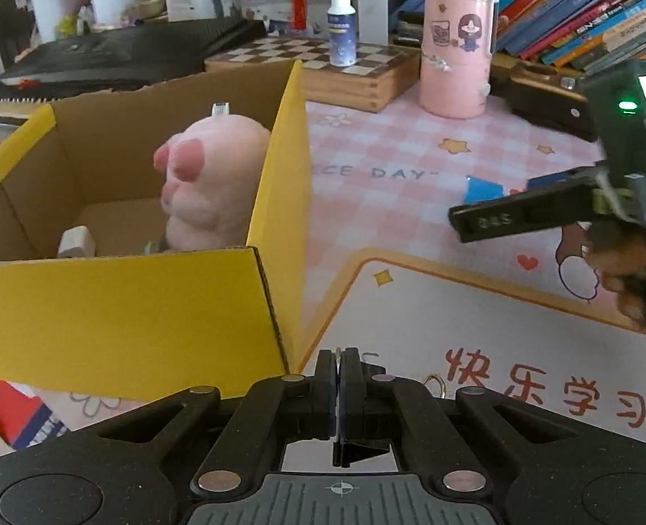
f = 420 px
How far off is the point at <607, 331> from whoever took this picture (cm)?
Close to 22.9 cm.
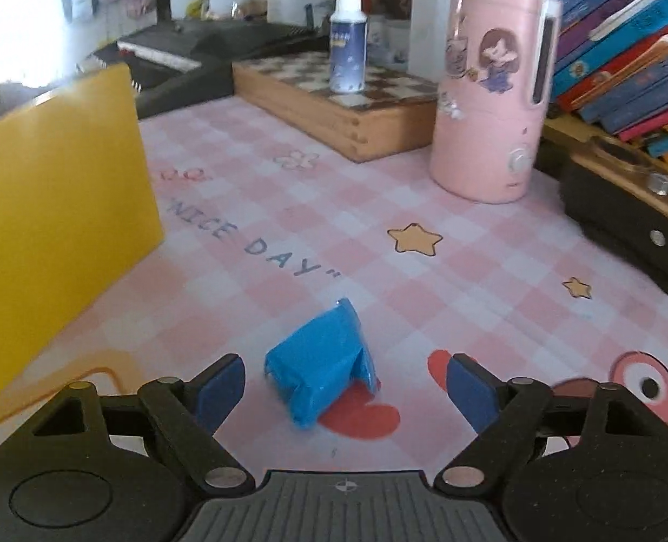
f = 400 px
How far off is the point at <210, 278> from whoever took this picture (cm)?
Close to 21.8 cm.
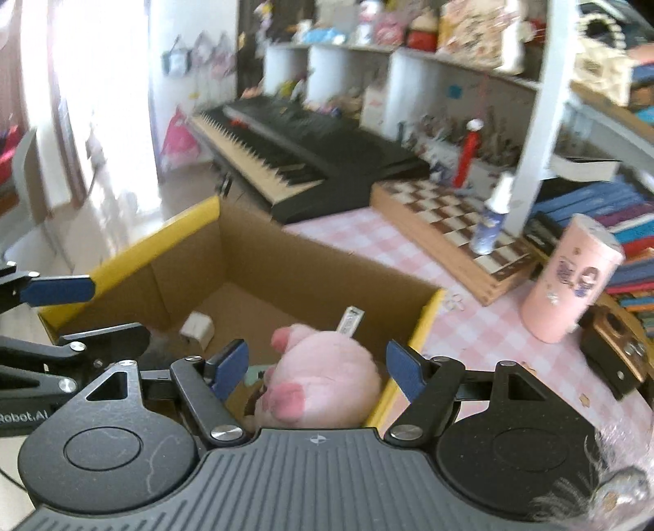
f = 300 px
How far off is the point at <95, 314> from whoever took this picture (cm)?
Close to 20.6 cm.
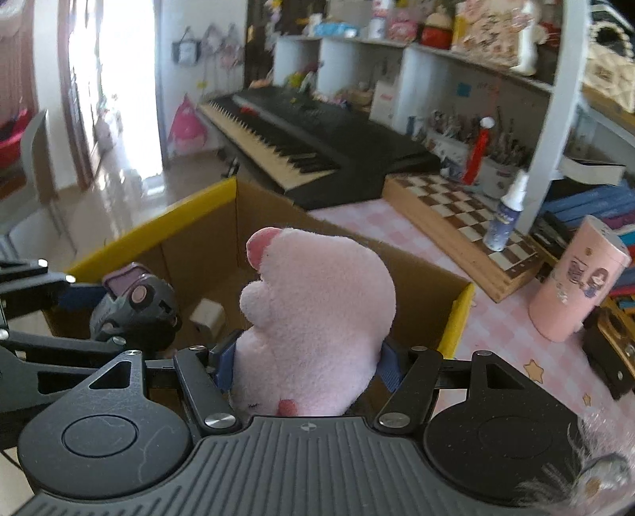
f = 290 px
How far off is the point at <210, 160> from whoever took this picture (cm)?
Close to 234.1 cm.
